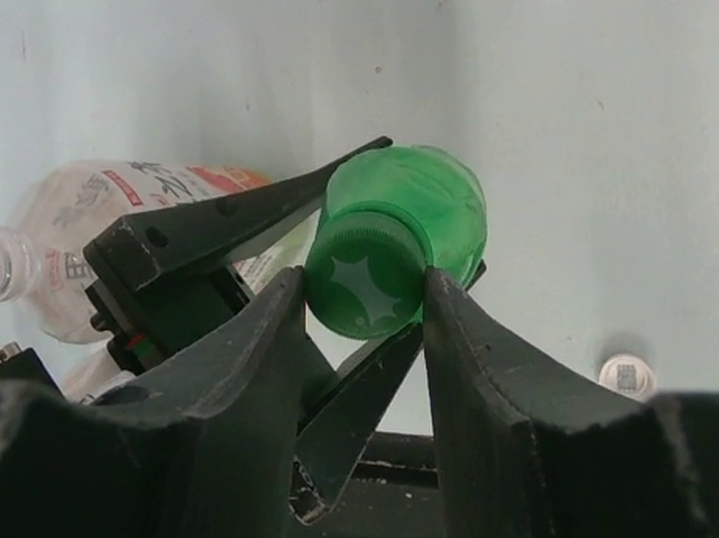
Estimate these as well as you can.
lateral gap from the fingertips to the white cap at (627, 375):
15.4 centimetres to the right
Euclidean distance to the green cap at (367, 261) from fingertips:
0.6 centimetres
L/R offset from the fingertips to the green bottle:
1.1 centimetres to the right
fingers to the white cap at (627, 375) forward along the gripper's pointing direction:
7.1 centimetres
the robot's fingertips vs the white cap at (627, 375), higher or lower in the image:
higher
